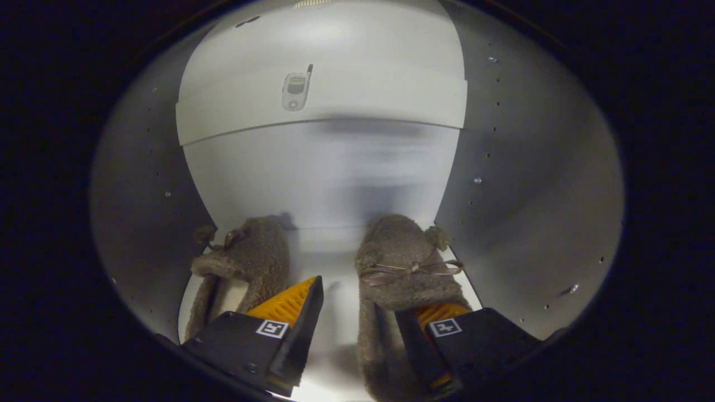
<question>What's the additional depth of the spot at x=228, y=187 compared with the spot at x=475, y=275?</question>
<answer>About 3.8 cm further away.</answer>
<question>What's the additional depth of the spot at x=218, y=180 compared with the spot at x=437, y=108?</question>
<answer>About 2.8 cm further away.</answer>
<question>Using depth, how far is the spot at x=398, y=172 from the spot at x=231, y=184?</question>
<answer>Around 20.0 cm, point to point.</answer>
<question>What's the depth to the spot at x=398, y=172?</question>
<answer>The camera is 19.4 cm from the spot at x=398, y=172.</answer>
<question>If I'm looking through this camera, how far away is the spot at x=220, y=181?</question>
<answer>That's 17.5 cm.</answer>
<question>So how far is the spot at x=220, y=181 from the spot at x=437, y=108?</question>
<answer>My estimate is 26.3 cm.</answer>
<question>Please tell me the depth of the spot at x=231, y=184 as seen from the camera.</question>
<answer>18.0 cm from the camera.</answer>
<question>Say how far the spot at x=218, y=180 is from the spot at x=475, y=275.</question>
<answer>Around 31.5 cm, point to point.</answer>
